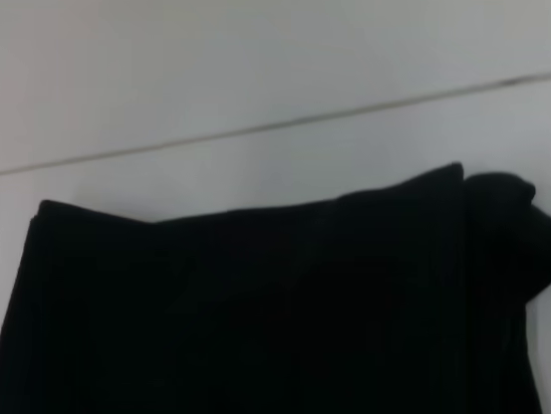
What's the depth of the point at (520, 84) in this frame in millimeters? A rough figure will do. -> 286 millimeters
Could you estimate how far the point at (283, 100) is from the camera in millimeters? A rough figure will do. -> 357 millimeters
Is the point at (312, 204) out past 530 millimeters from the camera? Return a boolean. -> False
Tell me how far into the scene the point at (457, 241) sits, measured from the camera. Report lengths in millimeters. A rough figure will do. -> 259 millimeters
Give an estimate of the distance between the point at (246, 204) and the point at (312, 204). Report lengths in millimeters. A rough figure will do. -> 43 millimeters
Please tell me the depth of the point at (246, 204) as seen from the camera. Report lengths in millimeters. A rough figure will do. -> 333 millimeters
